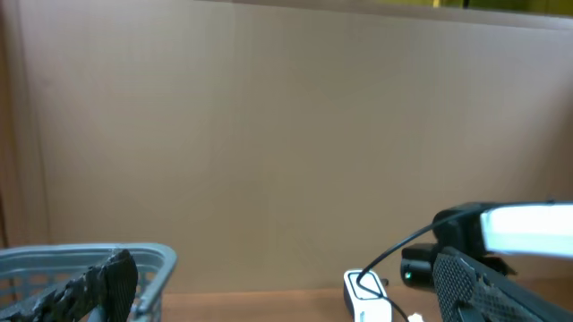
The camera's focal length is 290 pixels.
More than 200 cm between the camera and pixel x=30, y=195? no
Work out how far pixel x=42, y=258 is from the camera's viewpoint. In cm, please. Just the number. 45.6
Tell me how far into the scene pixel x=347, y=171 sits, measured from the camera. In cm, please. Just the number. 79.4
